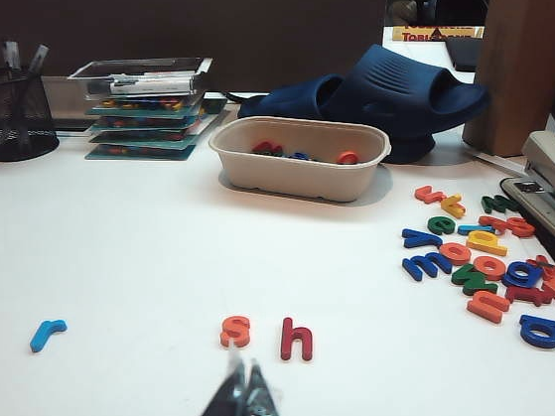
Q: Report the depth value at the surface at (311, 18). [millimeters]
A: 650 mm
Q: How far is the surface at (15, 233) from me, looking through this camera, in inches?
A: 16.8 in
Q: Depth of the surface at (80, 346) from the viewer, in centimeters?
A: 30.5 cm
